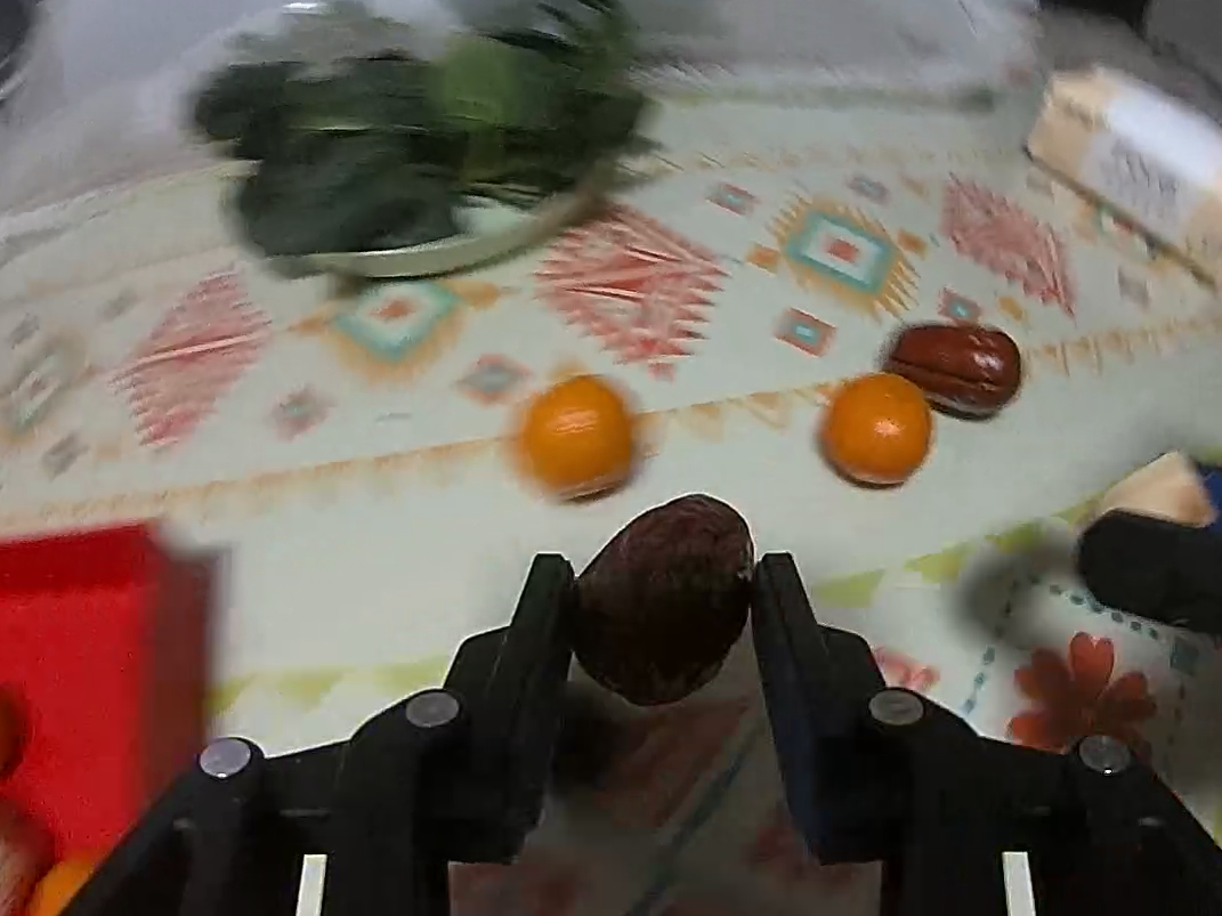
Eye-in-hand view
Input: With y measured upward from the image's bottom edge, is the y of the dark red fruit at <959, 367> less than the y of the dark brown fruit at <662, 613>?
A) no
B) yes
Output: A
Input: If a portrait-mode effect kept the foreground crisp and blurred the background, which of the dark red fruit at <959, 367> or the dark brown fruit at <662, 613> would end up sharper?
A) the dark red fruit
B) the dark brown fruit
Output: B
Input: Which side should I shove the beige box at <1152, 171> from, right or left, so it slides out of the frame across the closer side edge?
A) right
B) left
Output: B
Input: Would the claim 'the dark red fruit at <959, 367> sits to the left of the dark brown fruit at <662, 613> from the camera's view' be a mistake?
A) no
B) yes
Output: B
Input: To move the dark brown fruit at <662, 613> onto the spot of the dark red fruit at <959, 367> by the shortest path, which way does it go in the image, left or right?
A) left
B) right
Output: B
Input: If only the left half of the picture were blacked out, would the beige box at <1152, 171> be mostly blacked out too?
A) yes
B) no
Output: B
